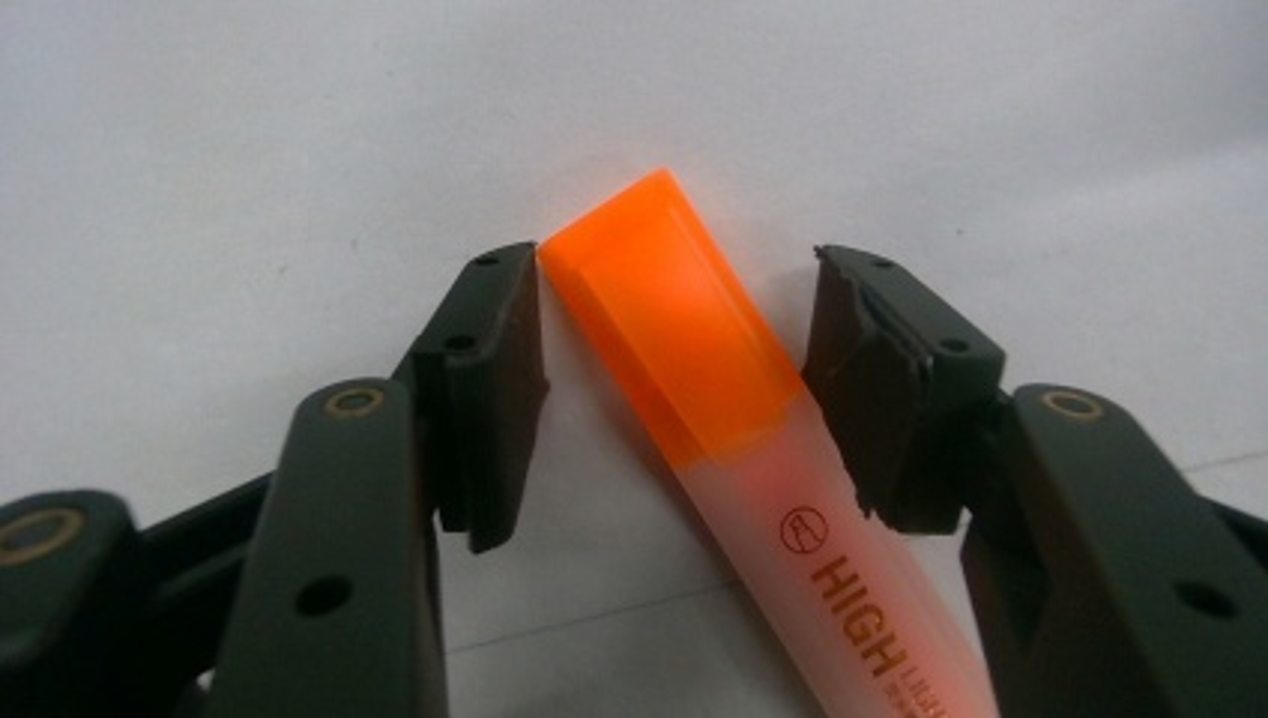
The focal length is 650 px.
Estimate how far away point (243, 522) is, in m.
0.066
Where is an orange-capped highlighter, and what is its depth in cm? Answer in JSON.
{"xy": [641, 276], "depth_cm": 9.2}
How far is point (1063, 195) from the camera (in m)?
0.106
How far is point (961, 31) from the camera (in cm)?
10.4
